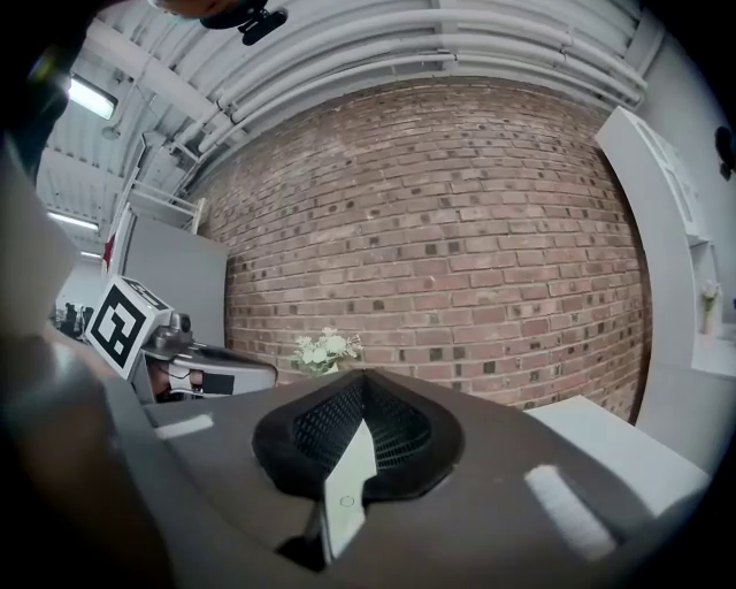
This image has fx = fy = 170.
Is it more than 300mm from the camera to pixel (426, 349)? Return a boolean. True
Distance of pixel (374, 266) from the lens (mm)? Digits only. 616
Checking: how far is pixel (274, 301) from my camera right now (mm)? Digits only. 726
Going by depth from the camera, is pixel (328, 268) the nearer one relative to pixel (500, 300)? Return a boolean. False
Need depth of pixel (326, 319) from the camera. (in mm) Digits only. 647
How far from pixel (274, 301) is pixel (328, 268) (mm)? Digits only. 305
